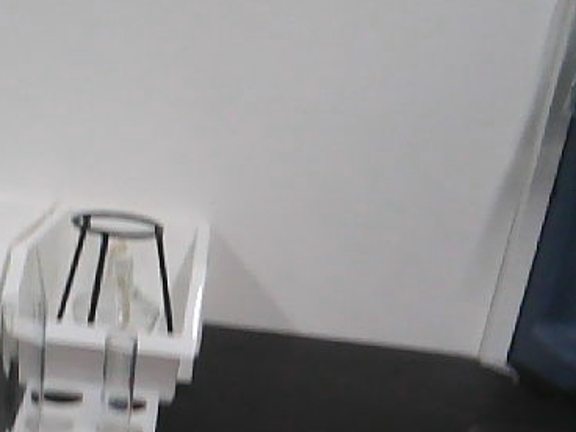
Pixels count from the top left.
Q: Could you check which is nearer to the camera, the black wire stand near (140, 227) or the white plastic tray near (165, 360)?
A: The white plastic tray.
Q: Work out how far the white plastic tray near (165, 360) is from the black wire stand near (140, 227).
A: 6.1 in.
